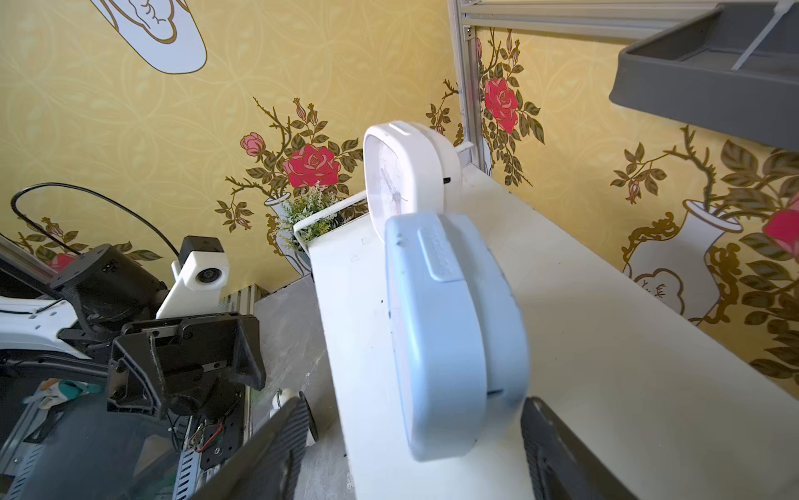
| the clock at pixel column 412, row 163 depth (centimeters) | 17.2 |
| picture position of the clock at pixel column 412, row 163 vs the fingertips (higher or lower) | higher |
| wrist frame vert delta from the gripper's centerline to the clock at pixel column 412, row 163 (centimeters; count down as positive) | -5.6 |
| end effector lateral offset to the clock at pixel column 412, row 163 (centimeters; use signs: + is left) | -0.1 |
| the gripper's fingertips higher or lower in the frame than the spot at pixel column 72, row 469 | higher |
